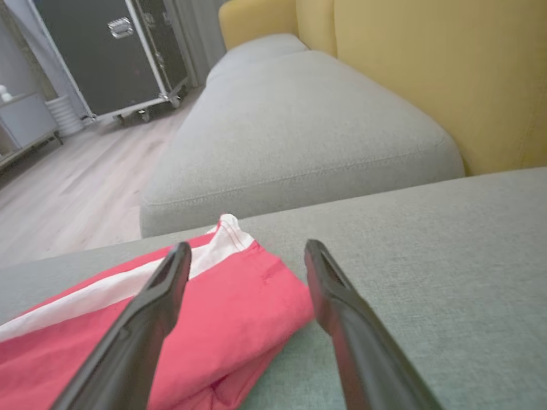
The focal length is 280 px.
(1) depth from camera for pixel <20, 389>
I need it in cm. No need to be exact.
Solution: Looks like 14 cm.
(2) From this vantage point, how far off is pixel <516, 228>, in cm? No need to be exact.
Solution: It's roughly 24 cm from the lens.
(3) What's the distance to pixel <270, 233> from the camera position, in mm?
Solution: I'd estimate 279 mm.
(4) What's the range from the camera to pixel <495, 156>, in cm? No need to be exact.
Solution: Roughly 44 cm.
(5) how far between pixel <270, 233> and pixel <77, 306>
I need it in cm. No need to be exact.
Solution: ~18 cm
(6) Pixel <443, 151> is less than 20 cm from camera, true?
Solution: nope
